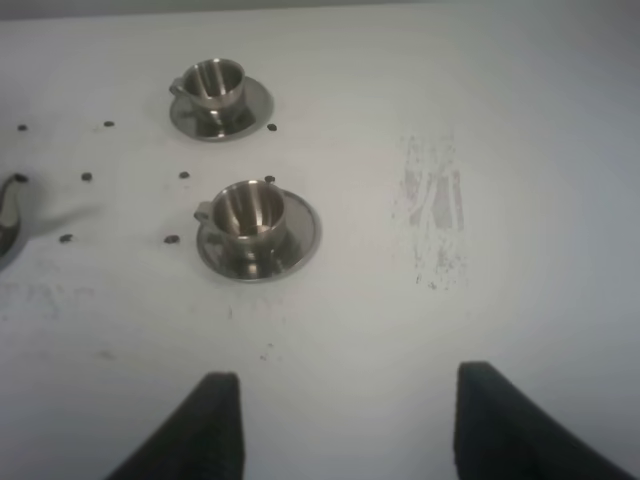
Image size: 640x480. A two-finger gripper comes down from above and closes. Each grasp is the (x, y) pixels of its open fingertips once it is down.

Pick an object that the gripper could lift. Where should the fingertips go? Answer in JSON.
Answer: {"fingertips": [[194, 246], [306, 215]]}

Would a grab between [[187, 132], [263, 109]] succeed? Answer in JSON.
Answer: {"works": true}

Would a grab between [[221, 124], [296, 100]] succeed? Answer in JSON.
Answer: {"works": false, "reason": "finger_hits_object"}

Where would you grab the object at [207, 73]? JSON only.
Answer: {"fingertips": [[177, 120], [261, 101]]}

